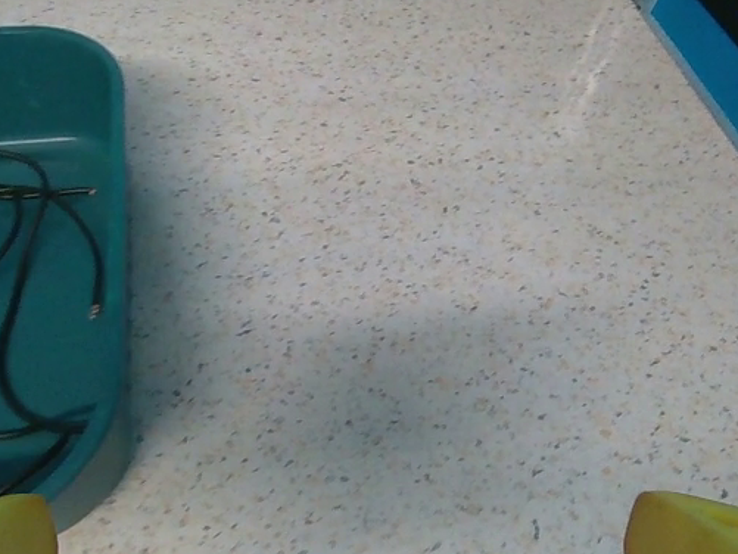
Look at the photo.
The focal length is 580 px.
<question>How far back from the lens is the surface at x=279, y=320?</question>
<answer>The surface at x=279, y=320 sits about 10.8 inches away.</answer>
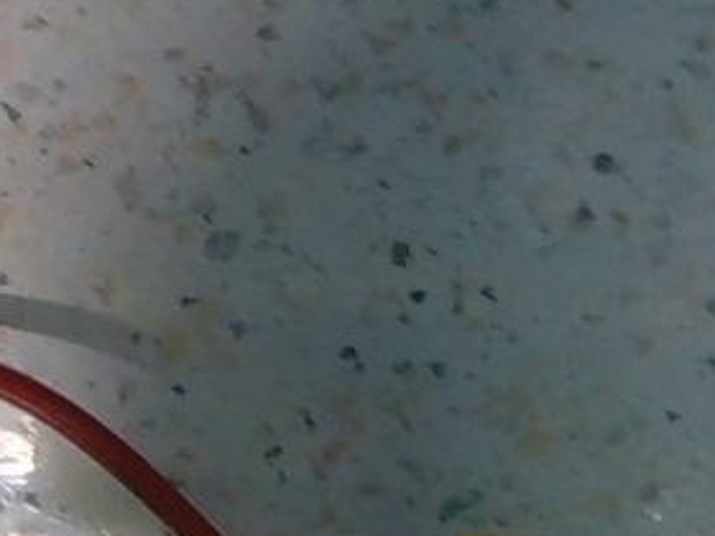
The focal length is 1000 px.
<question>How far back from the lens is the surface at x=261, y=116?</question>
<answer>The surface at x=261, y=116 sits about 3.8 inches away.</answer>
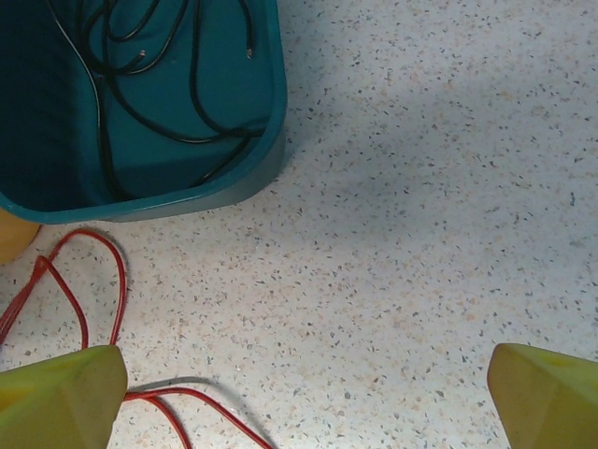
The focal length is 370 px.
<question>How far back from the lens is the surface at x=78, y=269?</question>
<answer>The surface at x=78, y=269 sits about 9.3 inches away.</answer>
